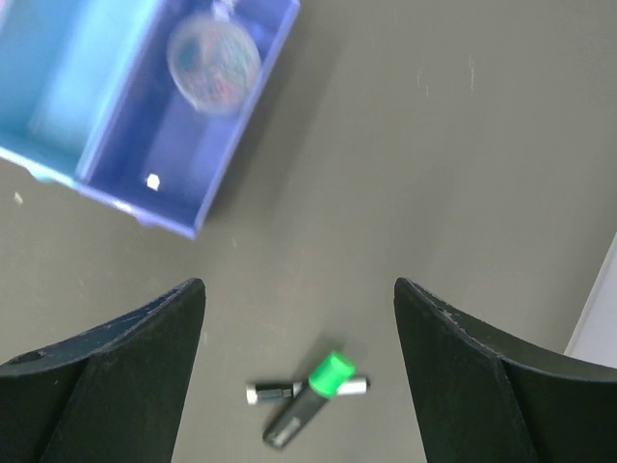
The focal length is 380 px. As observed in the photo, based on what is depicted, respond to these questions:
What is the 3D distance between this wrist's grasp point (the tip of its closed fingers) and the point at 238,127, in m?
0.14

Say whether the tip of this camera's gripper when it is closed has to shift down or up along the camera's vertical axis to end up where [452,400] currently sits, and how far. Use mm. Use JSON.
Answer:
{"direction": "down", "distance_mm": 21}

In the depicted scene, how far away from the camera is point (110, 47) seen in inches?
11.22

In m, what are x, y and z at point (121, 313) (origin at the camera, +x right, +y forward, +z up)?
(-0.155, 0.312, -0.066)

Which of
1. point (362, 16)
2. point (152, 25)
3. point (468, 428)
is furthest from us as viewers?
point (362, 16)

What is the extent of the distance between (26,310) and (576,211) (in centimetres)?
50.0

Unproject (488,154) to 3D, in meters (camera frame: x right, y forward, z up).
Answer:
(0.165, 0.345, 0.073)

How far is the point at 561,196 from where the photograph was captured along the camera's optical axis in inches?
14.23

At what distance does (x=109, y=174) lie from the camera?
26.5cm

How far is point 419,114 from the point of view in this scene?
0.33m

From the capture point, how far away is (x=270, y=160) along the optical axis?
31.6cm

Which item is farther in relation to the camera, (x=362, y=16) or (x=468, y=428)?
(x=362, y=16)

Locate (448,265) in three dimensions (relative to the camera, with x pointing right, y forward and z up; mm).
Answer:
(131, 351, -29)

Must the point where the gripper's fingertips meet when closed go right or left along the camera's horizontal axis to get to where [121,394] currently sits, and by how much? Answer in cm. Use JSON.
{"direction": "left", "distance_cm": 3.7}

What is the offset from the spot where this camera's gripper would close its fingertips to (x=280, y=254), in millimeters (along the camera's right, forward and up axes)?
(-21, 177, 3)

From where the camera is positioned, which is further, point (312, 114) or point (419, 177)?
point (419, 177)

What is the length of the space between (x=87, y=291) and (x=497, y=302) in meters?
0.37

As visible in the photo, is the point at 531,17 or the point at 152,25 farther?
the point at 531,17

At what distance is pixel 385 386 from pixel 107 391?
1.054 ft

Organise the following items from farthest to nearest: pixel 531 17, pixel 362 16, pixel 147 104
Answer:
pixel 531 17 > pixel 362 16 > pixel 147 104

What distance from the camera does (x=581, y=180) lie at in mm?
363

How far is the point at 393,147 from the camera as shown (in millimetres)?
330

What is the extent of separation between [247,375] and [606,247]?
375 mm

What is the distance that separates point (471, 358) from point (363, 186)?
25.8 centimetres

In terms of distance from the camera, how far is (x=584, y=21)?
13.53 inches

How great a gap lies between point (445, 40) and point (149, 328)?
341 millimetres

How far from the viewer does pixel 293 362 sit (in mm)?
338
